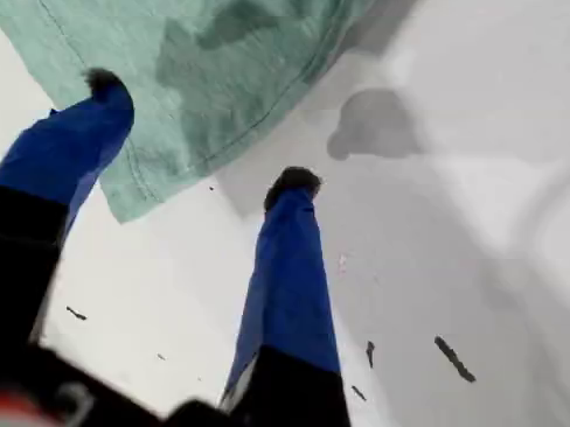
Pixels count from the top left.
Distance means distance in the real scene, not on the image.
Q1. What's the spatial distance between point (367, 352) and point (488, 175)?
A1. 3.0 inches

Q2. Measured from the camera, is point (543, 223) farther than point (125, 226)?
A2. no

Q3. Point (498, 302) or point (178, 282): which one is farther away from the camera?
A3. point (178, 282)

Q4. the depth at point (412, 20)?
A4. 5.5 inches

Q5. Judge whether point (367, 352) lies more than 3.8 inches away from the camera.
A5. yes

